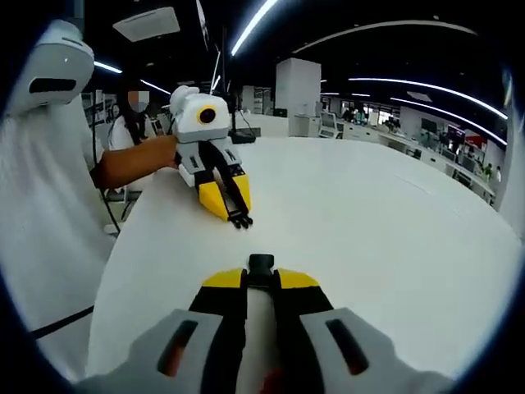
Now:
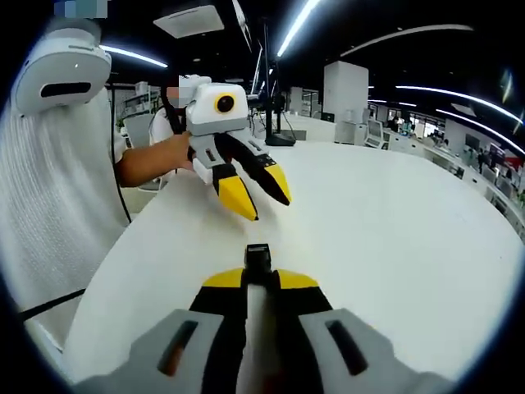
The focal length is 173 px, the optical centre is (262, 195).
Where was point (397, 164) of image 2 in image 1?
[354, 152]
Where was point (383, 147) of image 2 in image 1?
[337, 137]
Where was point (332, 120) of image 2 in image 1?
[285, 115]
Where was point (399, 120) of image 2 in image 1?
[353, 110]
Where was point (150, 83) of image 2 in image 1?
[104, 91]
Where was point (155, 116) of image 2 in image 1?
[114, 124]
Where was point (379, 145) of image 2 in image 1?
[333, 136]
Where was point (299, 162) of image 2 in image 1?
[263, 159]
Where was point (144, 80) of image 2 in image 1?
[99, 87]
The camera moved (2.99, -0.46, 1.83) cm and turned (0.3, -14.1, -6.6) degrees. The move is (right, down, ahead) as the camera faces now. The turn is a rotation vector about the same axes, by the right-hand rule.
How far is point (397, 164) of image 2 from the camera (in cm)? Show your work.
Same point in image 1: (354, 152)
Lens distortion: too large to triangulate
Depth by eye ≈ 43.4 cm
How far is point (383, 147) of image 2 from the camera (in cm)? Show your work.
Same point in image 1: (337, 137)
Lens distortion: too large to triangulate
Depth by eye ≈ 252.2 cm
